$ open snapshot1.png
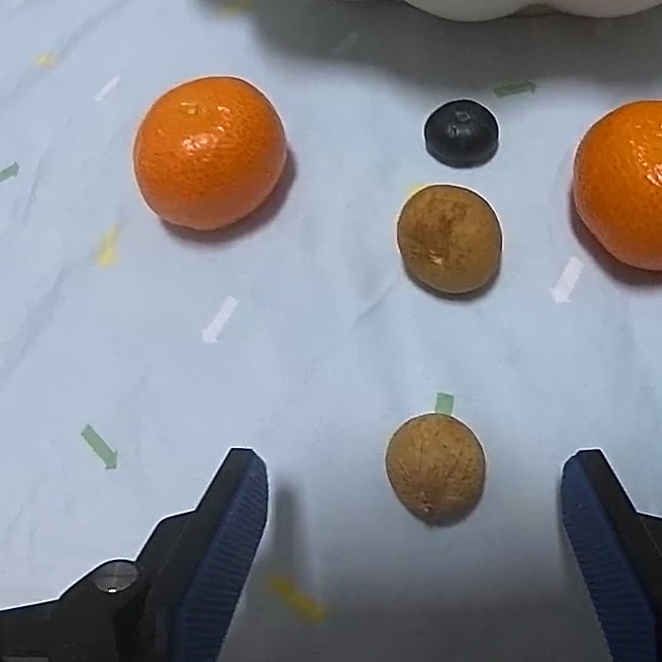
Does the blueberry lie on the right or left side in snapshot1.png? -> right
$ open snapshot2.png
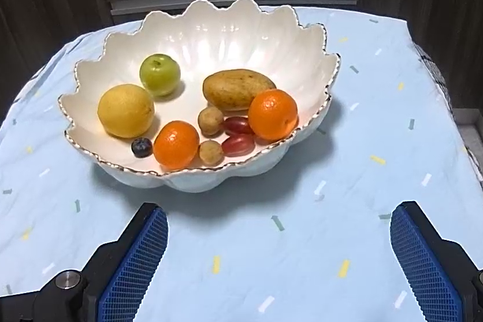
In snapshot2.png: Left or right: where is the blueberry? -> left
